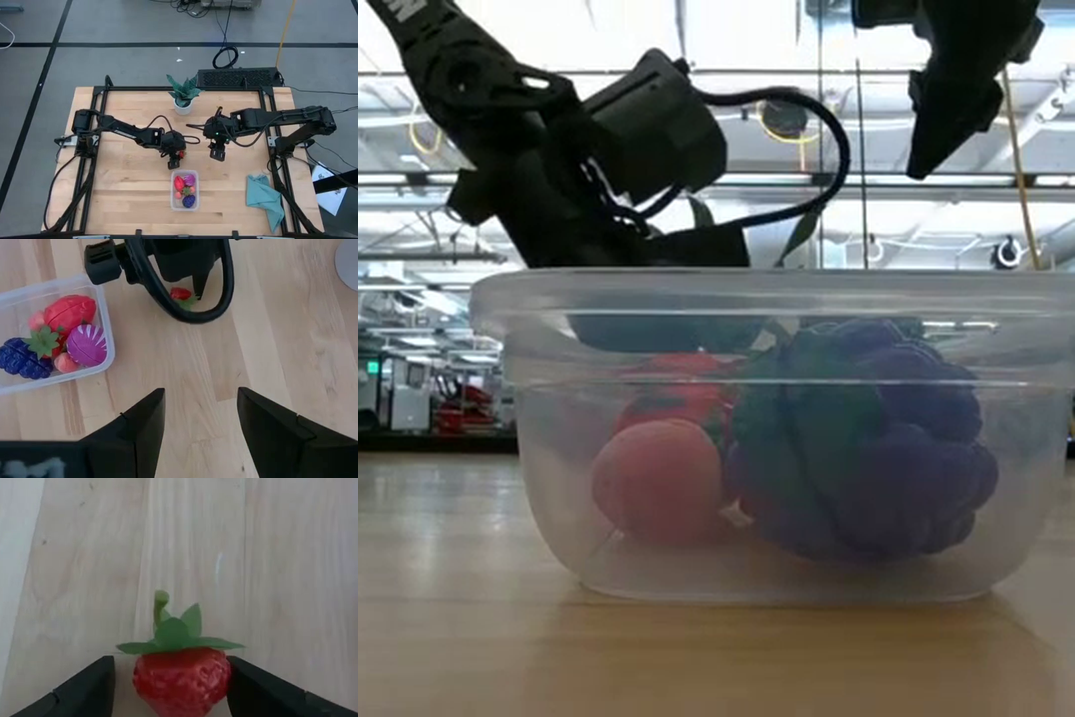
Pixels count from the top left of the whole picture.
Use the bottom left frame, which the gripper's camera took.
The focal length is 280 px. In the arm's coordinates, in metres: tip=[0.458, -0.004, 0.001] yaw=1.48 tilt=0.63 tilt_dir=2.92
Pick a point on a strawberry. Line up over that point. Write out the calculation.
Strawberry: at (181, 683)
Spot straight below the gripper: (170, 671)
Offset right in the picture ≈ -0.002 m
Offset up in the picture ≈ -0.006 m
Picture right, in the arm's axes = (cos(yaw), sin(yaw)) = (cos(1.48), sin(1.48)) = (0.091, 0.996)
Picture up, in the arm's axes = (-sin(yaw), cos(yaw)) = (-0.996, 0.091)
Move = offset right · picture right + offset up · picture up = -0.002 · (0.091, 0.996) + (-0.006) · (-0.996, 0.091) = (0.006, -0.003) m
New position = tip + move = (0.458, -0.004) + (0.006, -0.003) = (0.464, -0.007) m
Distance to move = √(0.006² + (-0.003)²) = 0.007 m
Already lined up (within 0.02 m)? 0.007 < 0.02, so yes
